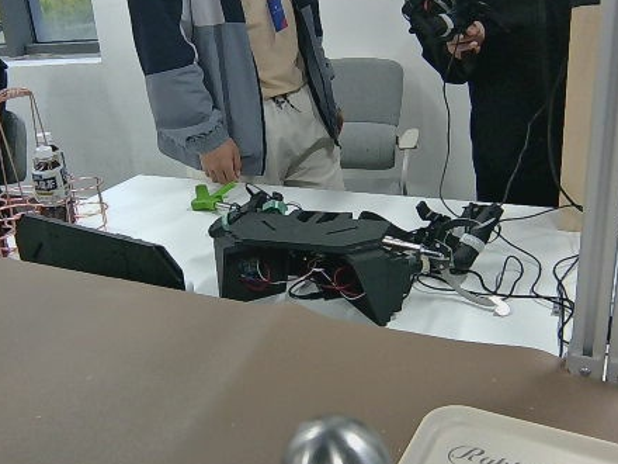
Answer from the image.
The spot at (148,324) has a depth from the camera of 0.80 meters.
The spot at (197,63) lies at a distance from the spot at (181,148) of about 0.21 meters.
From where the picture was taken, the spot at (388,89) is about 2.54 meters away.
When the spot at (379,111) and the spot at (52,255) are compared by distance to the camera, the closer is the spot at (52,255).
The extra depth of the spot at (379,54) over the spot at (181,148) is 1.02 meters.
